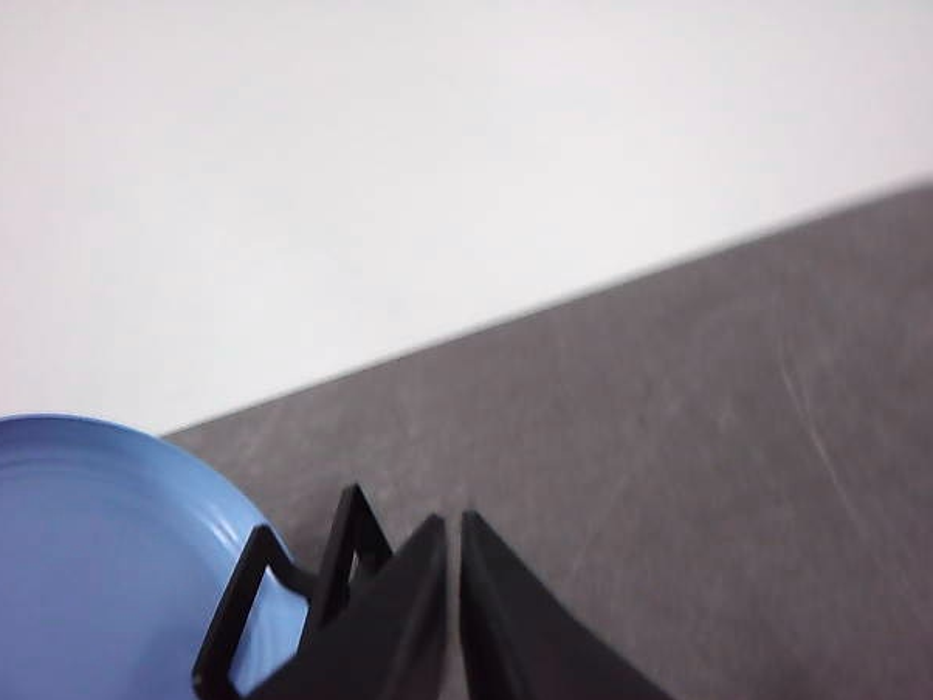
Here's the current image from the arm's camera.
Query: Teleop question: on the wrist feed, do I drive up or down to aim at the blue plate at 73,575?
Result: Down
